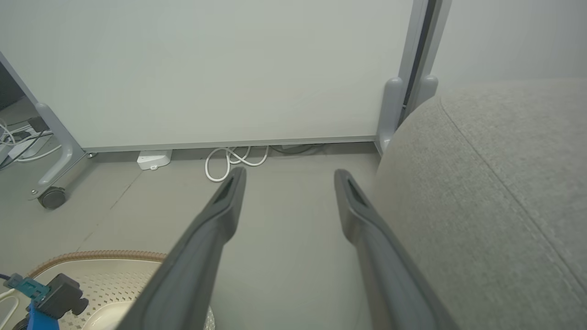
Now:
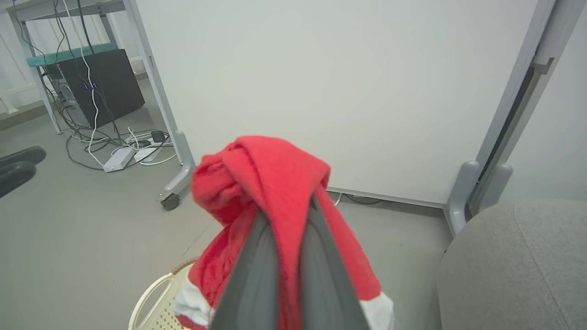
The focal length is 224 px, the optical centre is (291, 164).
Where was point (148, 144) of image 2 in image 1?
[27, 135]
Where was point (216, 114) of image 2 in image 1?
[78, 69]
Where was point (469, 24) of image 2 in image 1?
out of view
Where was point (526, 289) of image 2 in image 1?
[470, 193]
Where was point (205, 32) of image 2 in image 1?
out of view
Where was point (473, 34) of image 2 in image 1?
out of view
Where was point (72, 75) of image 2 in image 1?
out of view
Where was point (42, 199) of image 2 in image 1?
out of view
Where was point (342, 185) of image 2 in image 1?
[263, 135]
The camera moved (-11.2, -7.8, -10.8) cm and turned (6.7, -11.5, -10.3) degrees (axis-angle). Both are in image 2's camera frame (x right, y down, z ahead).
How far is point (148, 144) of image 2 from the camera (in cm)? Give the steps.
Same point in image 1: (27, 135)
Lens distortion: too large to triangulate
Estimated depth ≈ 123.8 cm
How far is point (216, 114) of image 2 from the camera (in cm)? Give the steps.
Same point in image 1: (78, 69)
Lens distortion: too large to triangulate
Estimated depth ≈ 75.1 cm
